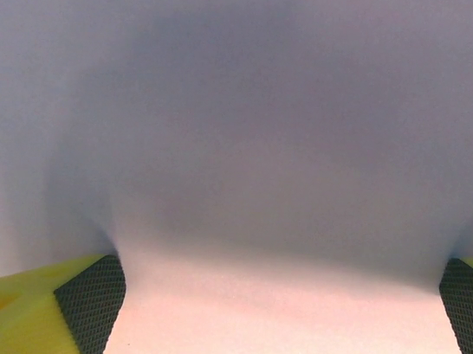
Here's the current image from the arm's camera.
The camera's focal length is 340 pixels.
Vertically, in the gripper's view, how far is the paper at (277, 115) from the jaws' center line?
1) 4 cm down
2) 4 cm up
2

